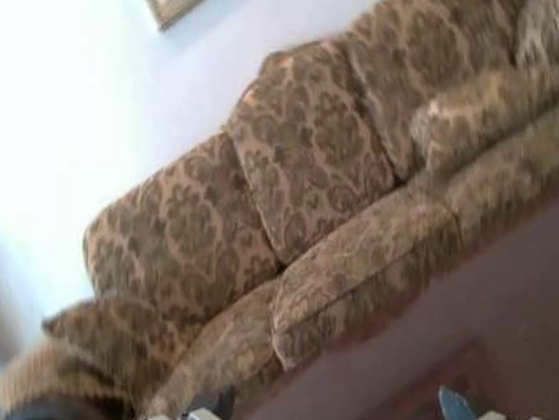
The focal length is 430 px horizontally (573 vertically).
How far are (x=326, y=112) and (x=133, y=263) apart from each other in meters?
0.944

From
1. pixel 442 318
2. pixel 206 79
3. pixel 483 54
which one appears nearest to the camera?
pixel 442 318

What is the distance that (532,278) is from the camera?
585 millimetres

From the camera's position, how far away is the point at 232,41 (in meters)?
2.085

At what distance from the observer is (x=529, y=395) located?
1.377 ft

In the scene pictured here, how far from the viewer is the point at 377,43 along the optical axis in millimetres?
1754

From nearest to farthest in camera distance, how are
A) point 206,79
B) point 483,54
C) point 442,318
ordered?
point 442,318 < point 483,54 < point 206,79

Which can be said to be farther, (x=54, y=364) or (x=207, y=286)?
(x=207, y=286)

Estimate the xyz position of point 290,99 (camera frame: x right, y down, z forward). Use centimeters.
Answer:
(4.9, -34.0, 180.3)

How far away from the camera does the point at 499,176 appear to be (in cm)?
113.4

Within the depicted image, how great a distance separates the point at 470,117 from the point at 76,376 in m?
1.383

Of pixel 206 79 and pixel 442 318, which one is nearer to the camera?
pixel 442 318

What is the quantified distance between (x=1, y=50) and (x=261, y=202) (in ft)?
4.478

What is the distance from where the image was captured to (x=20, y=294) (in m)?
2.272

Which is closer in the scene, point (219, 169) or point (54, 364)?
point (54, 364)

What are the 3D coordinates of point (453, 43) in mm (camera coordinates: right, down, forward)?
(687, -490, 1679)

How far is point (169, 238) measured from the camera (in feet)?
6.059

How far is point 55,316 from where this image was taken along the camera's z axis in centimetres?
139.4

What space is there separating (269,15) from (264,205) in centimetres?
71.5

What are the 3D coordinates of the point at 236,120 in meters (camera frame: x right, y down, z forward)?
(-0.178, -0.282, 1.868)

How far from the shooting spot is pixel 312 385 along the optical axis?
0.732m

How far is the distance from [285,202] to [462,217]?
81.0 cm

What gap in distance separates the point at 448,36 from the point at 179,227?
1241mm
